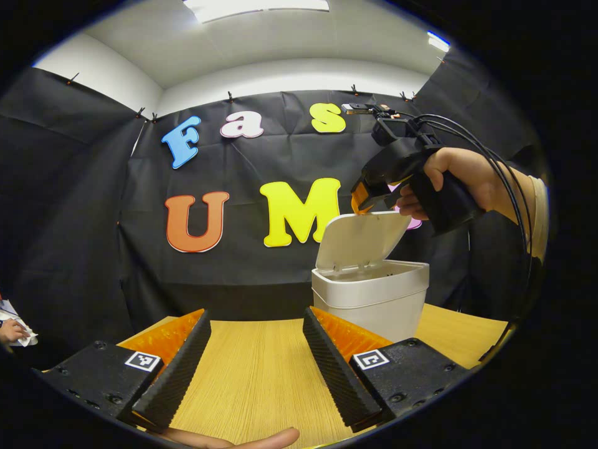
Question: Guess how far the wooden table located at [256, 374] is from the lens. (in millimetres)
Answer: It's 325 millimeters away.

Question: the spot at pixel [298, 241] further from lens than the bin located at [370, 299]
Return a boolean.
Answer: True

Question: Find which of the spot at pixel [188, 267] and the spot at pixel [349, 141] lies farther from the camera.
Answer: I'd go with the spot at pixel [349, 141].

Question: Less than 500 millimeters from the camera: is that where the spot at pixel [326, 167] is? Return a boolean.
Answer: False

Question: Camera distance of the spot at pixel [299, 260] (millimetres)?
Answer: 748 millimeters from the camera.

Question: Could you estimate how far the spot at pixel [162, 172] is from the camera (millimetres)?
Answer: Maybe 721 millimeters.

